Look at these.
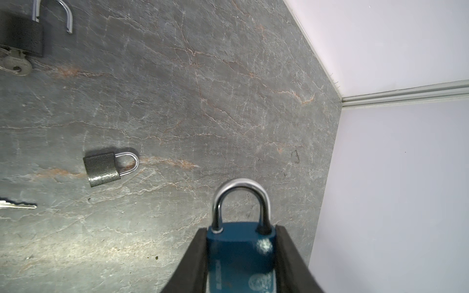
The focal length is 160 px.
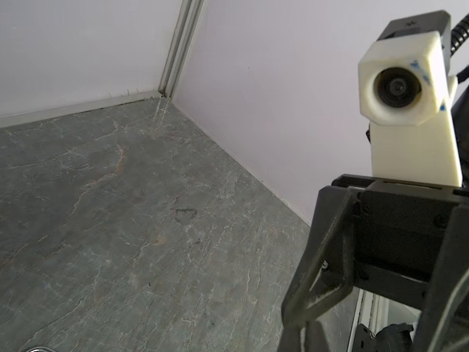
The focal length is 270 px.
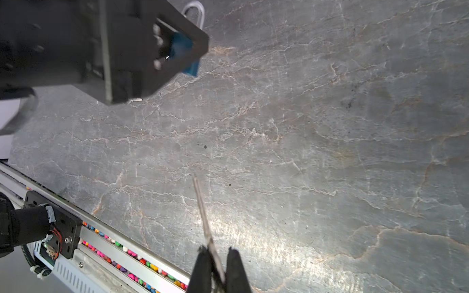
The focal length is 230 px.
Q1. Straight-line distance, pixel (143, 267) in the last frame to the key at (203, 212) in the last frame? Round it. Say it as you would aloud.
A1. Six inches.

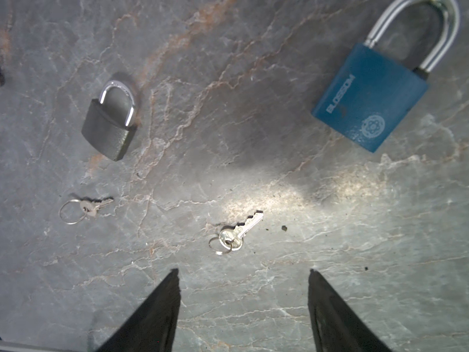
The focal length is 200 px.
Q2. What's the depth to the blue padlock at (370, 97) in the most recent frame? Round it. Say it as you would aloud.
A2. Three inches.

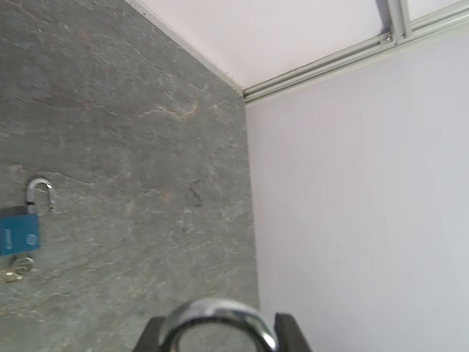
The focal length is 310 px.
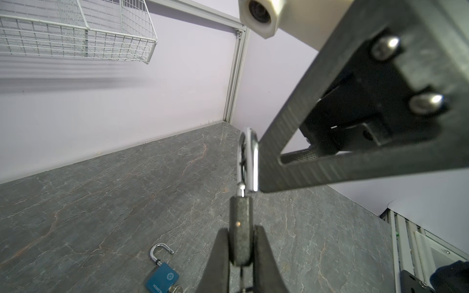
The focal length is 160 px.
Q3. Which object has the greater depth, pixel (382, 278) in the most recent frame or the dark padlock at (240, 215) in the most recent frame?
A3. Pixel (382, 278) in the most recent frame.

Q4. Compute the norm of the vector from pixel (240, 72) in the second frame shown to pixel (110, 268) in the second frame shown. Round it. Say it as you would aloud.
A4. Twenty inches.

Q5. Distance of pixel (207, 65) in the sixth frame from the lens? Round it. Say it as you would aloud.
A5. Twenty-six inches.

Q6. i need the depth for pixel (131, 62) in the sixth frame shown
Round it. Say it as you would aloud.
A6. Eighteen inches.

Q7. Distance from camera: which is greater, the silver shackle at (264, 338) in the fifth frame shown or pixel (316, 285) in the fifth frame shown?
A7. Pixel (316, 285) in the fifth frame shown.

